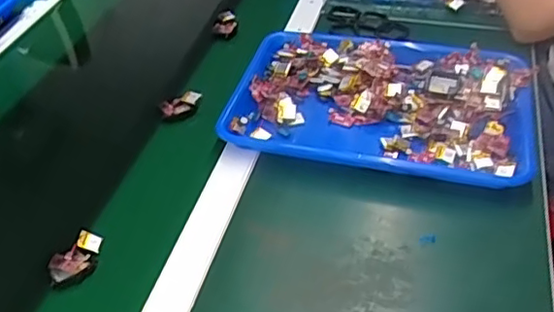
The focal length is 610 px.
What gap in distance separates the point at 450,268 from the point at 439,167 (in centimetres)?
11.1

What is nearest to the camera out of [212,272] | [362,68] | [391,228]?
[212,272]

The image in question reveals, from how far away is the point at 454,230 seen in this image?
1.936 ft

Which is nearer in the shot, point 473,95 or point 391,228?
point 391,228

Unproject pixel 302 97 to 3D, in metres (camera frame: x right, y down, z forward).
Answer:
(0.030, -0.070, 0.738)

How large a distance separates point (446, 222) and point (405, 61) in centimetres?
26.8

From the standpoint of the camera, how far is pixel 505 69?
74.2cm

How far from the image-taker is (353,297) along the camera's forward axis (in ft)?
1.725

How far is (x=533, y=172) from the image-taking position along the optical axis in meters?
0.609

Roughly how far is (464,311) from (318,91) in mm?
326

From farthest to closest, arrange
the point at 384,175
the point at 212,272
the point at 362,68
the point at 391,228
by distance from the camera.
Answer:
the point at 362,68 > the point at 384,175 > the point at 391,228 > the point at 212,272

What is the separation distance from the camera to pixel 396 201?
2.125ft

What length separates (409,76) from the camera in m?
0.773

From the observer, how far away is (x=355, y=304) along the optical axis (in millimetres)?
520

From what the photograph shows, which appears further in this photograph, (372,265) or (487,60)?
(487,60)

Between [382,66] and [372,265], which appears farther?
[382,66]

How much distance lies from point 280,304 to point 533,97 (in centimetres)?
39.5

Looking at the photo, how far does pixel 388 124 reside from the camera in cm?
70.9

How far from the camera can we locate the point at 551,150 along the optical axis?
98.7 centimetres

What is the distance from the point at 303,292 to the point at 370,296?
58 millimetres

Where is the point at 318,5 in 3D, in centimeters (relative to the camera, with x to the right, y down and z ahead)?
(6.3, -23.0, 95.1)

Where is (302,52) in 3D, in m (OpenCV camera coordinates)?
(0.032, -0.132, 0.796)

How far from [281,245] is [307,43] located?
333mm
